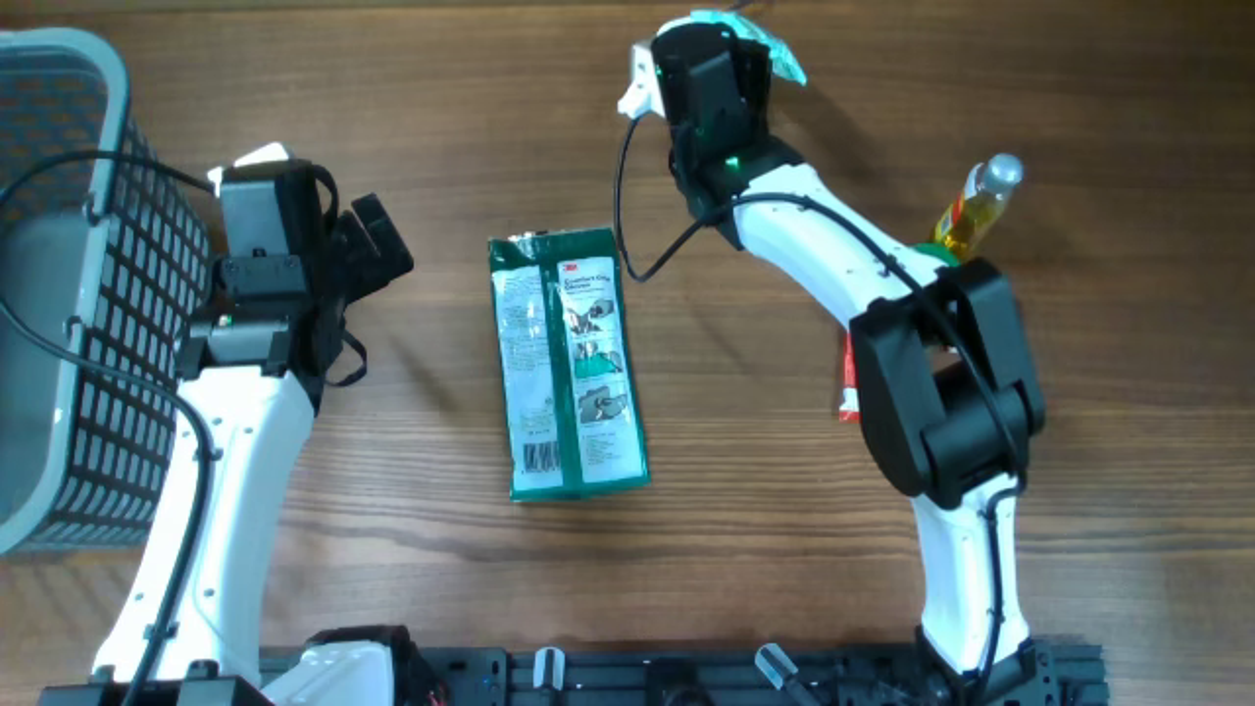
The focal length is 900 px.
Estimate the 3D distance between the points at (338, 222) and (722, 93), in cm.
31.2
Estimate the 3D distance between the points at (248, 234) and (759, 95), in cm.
45.9
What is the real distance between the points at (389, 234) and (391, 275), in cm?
3.4
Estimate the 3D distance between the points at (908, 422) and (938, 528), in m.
0.10
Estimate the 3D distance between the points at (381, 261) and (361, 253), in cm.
2.7
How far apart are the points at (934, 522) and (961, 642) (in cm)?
12.8
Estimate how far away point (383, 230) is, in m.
0.72
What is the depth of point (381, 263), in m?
0.72
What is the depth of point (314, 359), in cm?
54.1
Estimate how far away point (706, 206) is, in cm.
68.8
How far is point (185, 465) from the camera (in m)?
0.47
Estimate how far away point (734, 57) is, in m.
0.79
